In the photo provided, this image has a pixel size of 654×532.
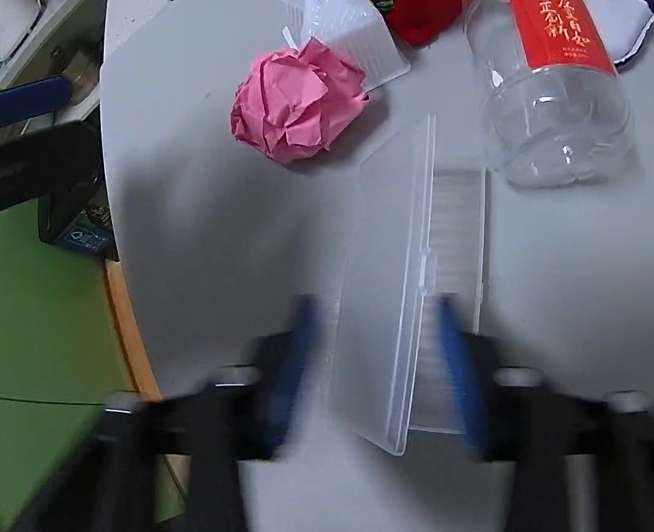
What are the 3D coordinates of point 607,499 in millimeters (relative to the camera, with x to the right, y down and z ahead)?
(51, 48, 48)

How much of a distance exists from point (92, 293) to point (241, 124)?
144.3 cm

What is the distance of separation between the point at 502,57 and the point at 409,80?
7.4cm

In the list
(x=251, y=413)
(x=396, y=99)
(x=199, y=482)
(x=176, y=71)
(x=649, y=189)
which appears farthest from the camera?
(x=176, y=71)

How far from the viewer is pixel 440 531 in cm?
12.3

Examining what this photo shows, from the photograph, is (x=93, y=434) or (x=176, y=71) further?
(x=176, y=71)

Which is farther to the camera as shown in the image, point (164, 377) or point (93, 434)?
point (164, 377)

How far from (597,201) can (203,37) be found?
0.915 feet

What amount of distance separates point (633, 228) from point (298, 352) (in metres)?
0.138

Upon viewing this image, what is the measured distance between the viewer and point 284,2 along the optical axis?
166mm

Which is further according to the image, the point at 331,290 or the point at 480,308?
the point at 331,290

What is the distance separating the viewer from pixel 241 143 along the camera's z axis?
197mm

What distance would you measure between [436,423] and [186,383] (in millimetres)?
120

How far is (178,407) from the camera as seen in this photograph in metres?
0.082

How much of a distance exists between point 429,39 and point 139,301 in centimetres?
21.7

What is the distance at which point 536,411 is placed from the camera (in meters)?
0.064

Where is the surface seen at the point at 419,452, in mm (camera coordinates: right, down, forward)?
(34, 75, 134)

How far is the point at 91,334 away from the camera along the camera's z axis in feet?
3.871

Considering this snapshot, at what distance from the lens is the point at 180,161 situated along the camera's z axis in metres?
0.212

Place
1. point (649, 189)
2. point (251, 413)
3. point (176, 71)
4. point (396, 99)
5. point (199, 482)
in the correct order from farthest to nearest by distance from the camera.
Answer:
point (176, 71) > point (396, 99) > point (649, 189) > point (251, 413) > point (199, 482)

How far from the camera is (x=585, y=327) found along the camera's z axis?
121 mm

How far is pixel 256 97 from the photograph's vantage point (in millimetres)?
152

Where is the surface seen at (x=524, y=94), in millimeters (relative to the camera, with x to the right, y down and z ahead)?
(61, -52, 97)
